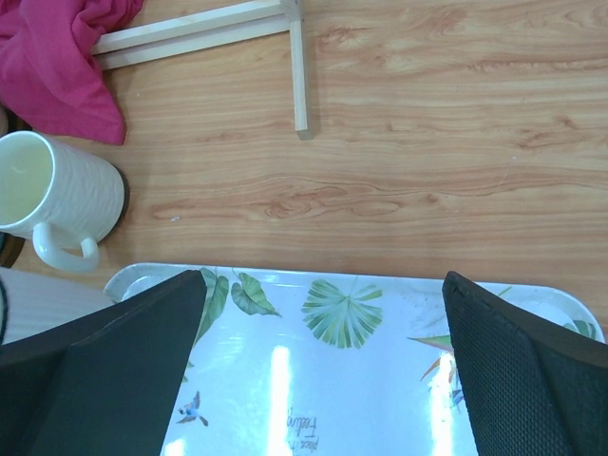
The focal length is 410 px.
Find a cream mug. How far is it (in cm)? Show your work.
Pixel: (66, 218)
Edges: (26, 237), (67, 145)
Apparent span = sqrt((67 - 26)^2 + (237 - 145)^2) = 101 px
Physical span: about 9.0 cm
Distance from the camera = focal length * physical span / apparent span = 410 * 9.0 / 101 = 36.5 cm
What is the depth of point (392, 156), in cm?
39.3
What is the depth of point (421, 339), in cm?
34.5
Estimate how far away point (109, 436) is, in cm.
8.9
